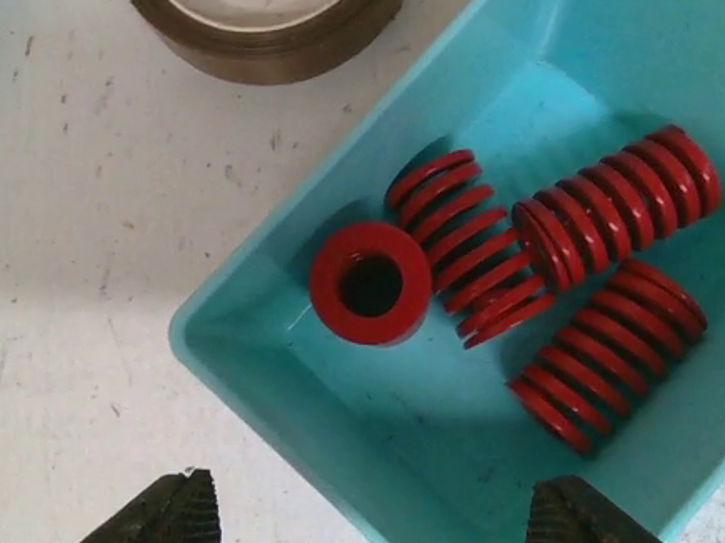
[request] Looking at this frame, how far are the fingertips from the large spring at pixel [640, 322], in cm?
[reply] 10.6 centimeters in a straight line.
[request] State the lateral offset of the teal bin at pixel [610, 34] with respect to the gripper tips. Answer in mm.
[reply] For the teal bin at pixel [610, 34]: 63 millimeters right.
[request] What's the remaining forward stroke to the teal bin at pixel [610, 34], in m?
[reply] 0.121 meters in the pointing direction.
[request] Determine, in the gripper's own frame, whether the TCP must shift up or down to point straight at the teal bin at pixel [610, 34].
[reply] In the tool frame, pointing straight at the teal bin at pixel [610, 34] requires the gripper to move up.
